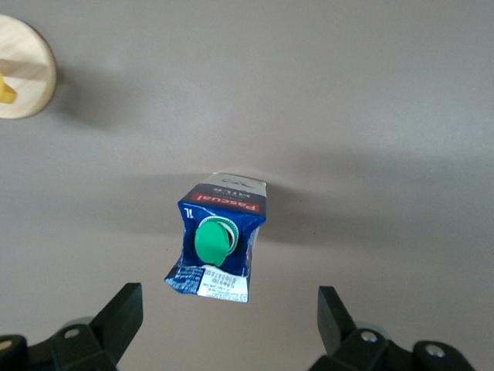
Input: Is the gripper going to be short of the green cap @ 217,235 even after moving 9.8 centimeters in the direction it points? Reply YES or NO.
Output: NO
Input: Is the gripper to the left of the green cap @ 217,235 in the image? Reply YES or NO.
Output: NO
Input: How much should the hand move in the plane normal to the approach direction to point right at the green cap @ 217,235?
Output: 1.4 centimeters left / 2.3 centimeters up
